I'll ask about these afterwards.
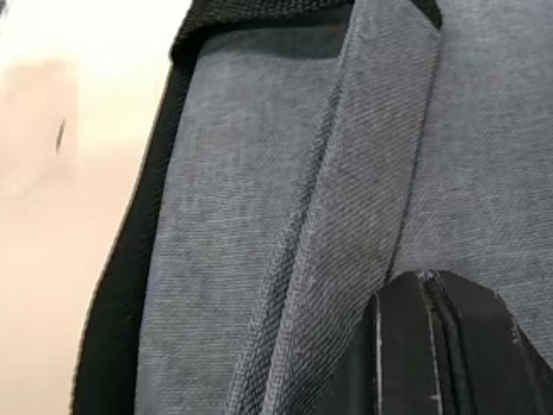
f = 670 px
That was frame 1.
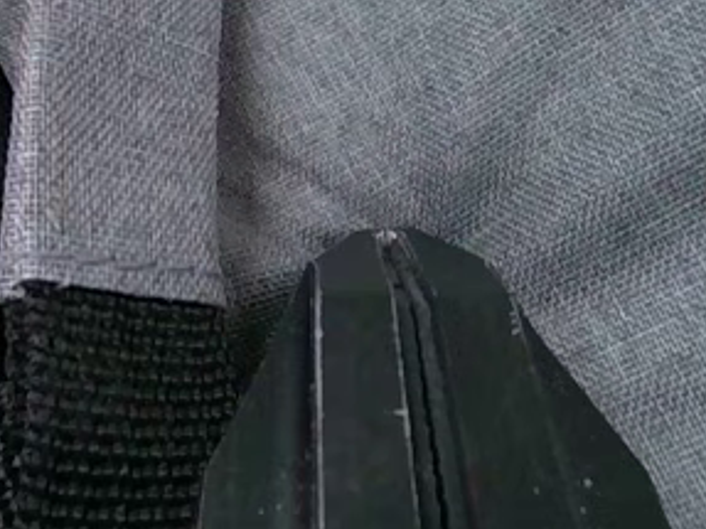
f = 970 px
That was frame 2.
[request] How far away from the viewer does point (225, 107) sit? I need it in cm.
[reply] 10.0 centimetres.
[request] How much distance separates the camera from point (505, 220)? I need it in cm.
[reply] 9.7 centimetres.
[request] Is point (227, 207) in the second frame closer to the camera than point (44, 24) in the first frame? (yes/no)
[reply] Yes.
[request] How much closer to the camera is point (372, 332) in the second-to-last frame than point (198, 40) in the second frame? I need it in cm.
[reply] 2.2 centimetres.
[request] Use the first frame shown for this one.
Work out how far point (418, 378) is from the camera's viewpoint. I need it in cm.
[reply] 6.5 centimetres.
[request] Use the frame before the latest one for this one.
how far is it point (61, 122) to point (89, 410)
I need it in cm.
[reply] 10.0 centimetres.
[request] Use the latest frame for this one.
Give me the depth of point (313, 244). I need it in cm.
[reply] 9.7 centimetres.
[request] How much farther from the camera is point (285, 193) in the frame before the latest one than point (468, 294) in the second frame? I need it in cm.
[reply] 2.9 centimetres.
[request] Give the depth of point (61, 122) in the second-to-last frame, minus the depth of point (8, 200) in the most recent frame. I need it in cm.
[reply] 10.0 centimetres.
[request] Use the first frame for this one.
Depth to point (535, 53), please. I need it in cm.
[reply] 11.7 centimetres.
